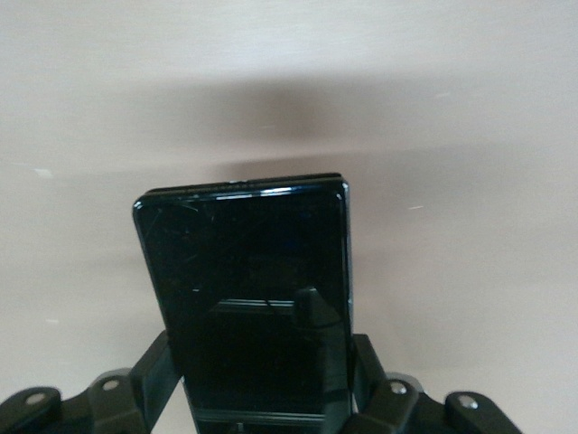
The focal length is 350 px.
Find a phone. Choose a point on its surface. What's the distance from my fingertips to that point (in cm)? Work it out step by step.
Where the fingertips would meet: pixel (268, 345), depth ≈ 16.4 cm
Phone: pixel (247, 257), depth ≈ 11.7 cm
Forward = object depth − fingertip depth = 11.7 − 16.4 = -4.7 cm
Right of the fingertips ≈ -0.4 cm
Down from the fingertips ≈ -4.7 cm
Distance = √(forward² + right² + down²) = √((-4.7)² + (-0.4)² + (-4.7)²) = 6.7 cm
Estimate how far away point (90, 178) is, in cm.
19.5
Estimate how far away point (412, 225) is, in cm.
20.3
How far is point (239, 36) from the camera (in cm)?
16.6
